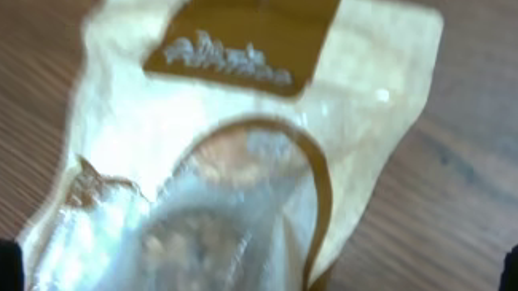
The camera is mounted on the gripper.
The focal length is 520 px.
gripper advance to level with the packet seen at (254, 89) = 10.9 centimeters
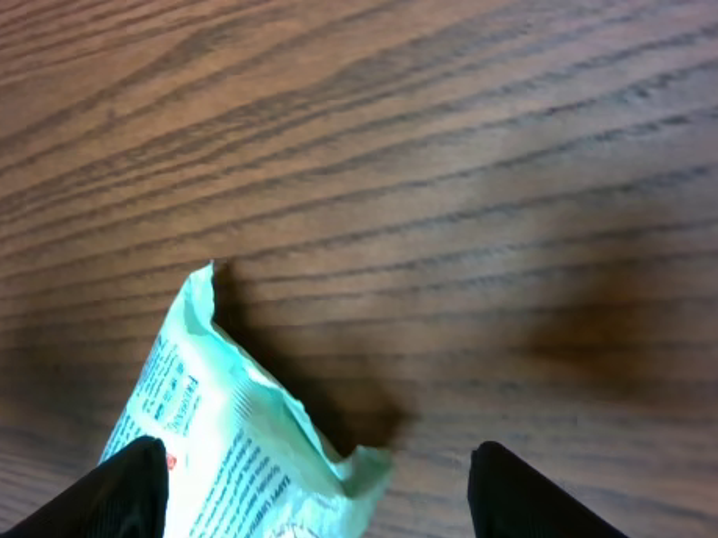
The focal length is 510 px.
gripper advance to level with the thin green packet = 1.3 centimeters
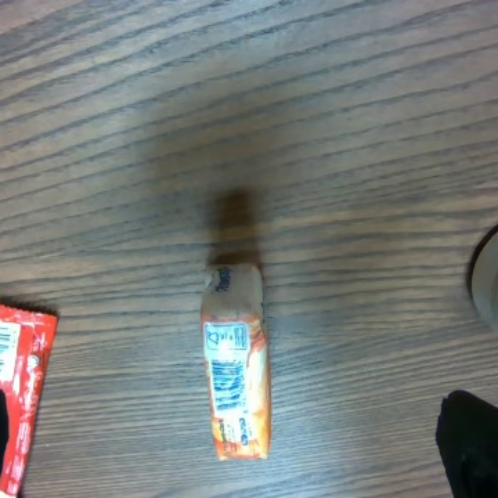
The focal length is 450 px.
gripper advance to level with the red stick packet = 11.7 centimeters
